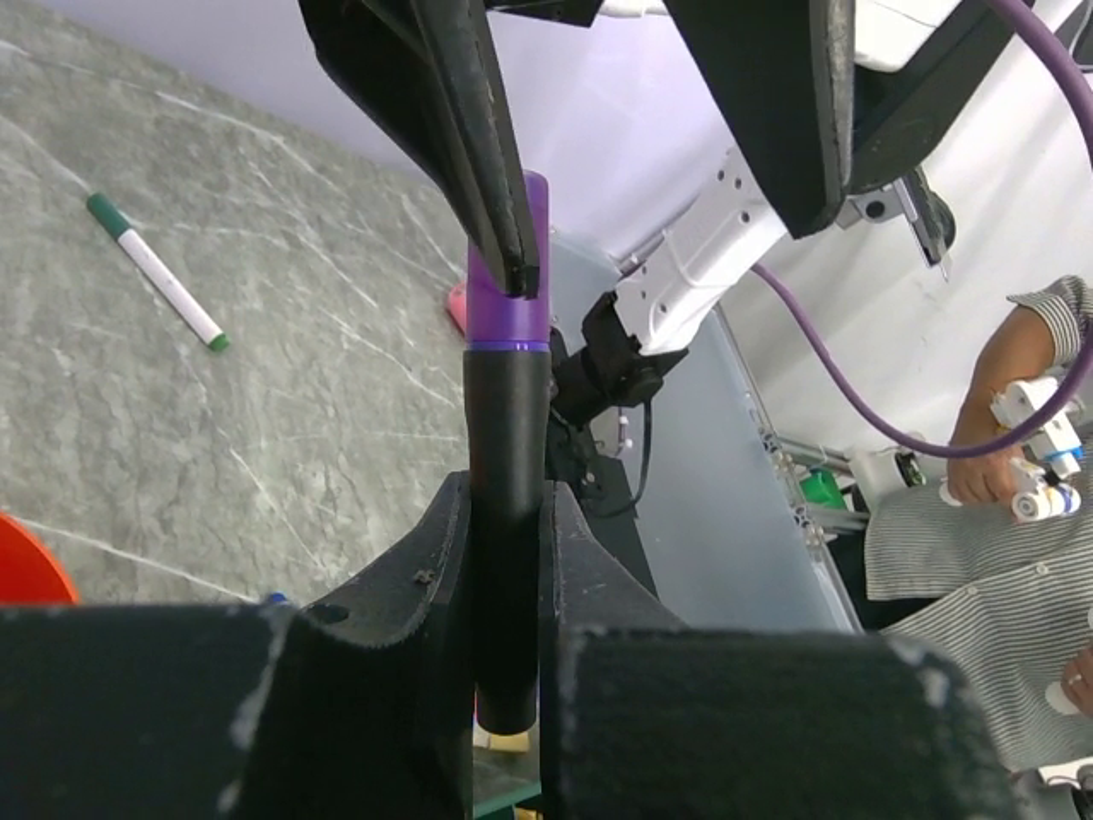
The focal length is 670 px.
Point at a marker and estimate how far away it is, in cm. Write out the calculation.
Position in the image: (99, 205)
Edges: (92, 197), (222, 348)
Size in pixels = sqrt((222 - 92)^2 + (348 - 197)^2) = 199 px
Real size: about 12.4 cm
Depth = focal length * real size / size in pixels = 670 * 12.4 / 199 = 41.7 cm
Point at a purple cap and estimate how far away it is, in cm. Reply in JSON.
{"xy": [502, 323], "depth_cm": 11.8}
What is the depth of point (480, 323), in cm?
11.9
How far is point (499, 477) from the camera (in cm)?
12.0
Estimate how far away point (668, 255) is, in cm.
49.3
